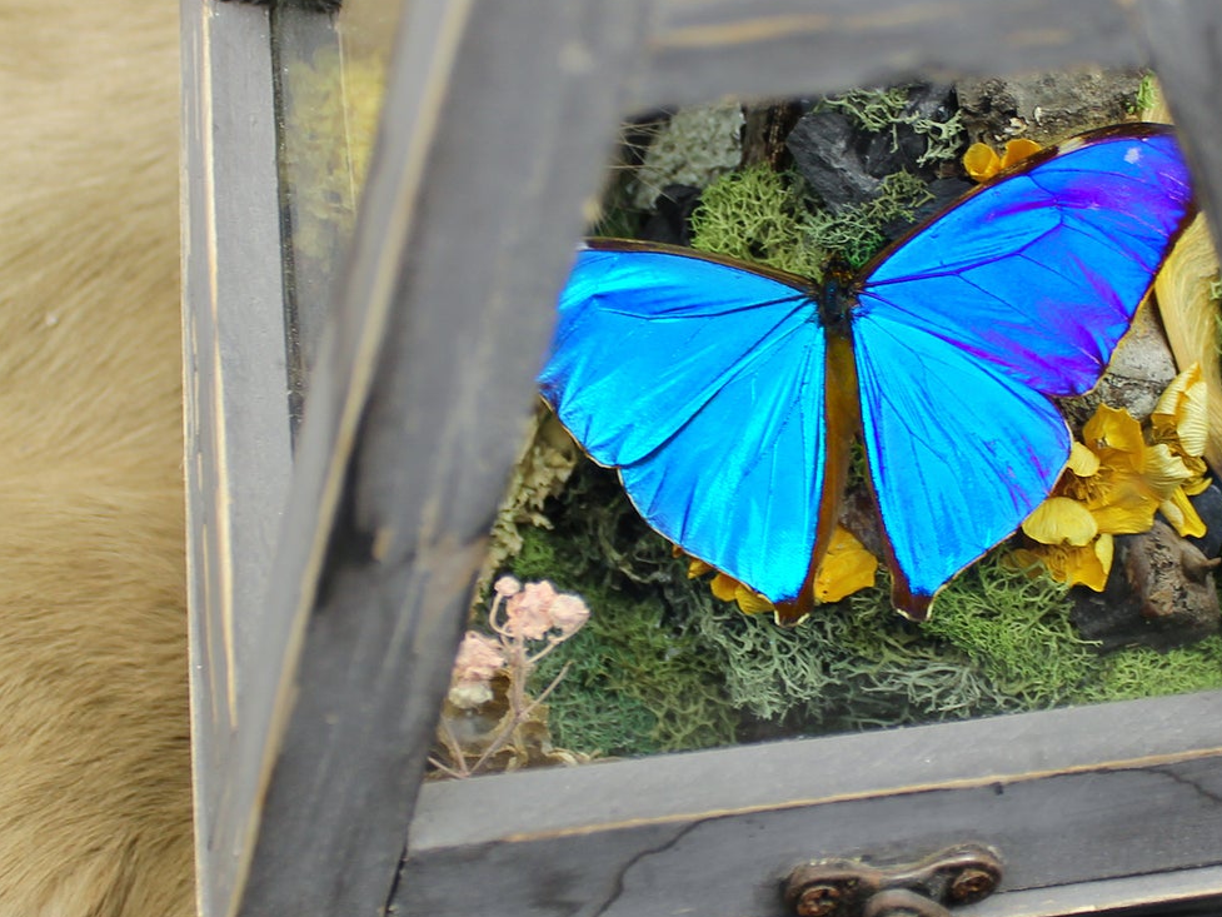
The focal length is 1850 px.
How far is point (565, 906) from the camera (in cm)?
22.8
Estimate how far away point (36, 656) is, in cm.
28.9
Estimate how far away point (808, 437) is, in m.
0.280
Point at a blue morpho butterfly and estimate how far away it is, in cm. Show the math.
Location: (867, 364)
Opposite edges: (600, 462), (1192, 212)
Size in the image = √((1192 − 600)² + (462 − 212)²) = 643 px
Physical size ≈ 9.7 cm
Depth = focal length × physical size / size in the image = 1850 × 9.7 / 643 = 27.9 cm
